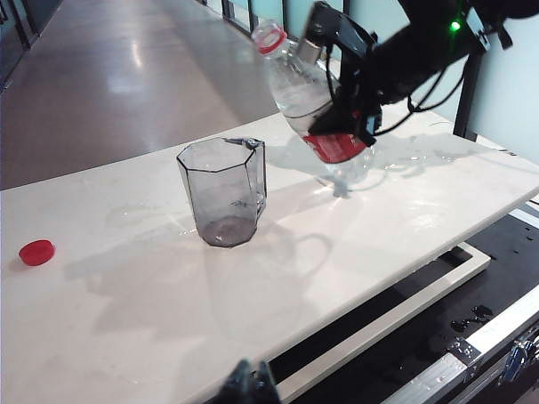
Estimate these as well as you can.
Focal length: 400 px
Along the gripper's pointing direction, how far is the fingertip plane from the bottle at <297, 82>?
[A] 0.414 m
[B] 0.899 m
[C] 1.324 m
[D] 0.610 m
A
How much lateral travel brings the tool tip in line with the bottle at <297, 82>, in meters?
right: 0.011 m
